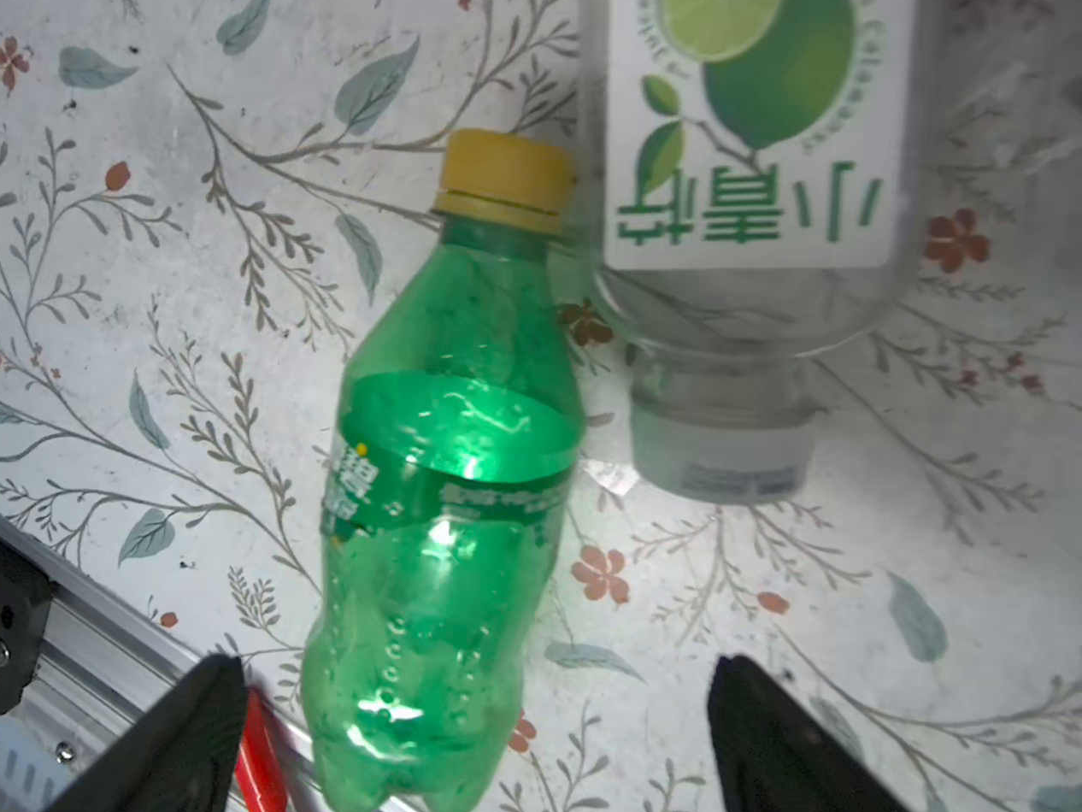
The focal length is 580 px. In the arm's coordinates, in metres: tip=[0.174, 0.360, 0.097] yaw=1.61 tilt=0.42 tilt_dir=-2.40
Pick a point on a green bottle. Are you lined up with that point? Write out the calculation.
Green bottle: pixel (451, 479)
Where the gripper would land: (515, 580)
Offset right in the picture ≈ -0.012 m
Offset up in the picture ≈ 0.022 m
Picture right, in the arm's axes = (cos(yaw), sin(yaw)) = (cos(1.61), sin(1.61)) = (-0.039, 0.999)
Picture up, in the arm's axes = (-sin(yaw), cos(yaw)) = (-0.999, -0.039)
Move = offset right × picture right + offset up × picture up = -0.012 × (-0.039, 0.999) + 0.022 × (-0.999, -0.039) = (-0.022, -0.013) m
Goal = tip + move = (0.174, 0.360) + (-0.022, -0.013) = (0.152, 0.347) m
Length of the move = √((-0.022)² + (-0.013)²) = 0.026 m
Lined up (within 0.02 m)? 0.026 ≥ 0.02, so no
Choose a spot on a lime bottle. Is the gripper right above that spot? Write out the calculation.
Lime bottle: pixel (745, 125)
Where the gripper would land: (515, 580)
Offset right in the picture ≈ 0.041 m
Offset up in the picture ≈ 0.088 m
Picture right, in the arm's axes = (cos(yaw), sin(yaw)) = (cos(1.61), sin(1.61)) = (-0.039, 0.999)
Picture up, in the arm's axes = (-sin(yaw), cos(yaw)) = (-0.999, -0.039)
Move = offset right × picture right + offset up × picture up = 0.041 × (-0.039, 0.999) + 0.088 × (-0.999, -0.039) = (-0.090, 0.038) m
Goal = tip + move = (0.174, 0.360) + (-0.090, 0.038) = (0.084, 0.398) m
Length of the move = √((-0.090)² + 0.038²) = 0.098 m
Lined up (within 0.02 m)? 0.098 ≥ 0.02, so no
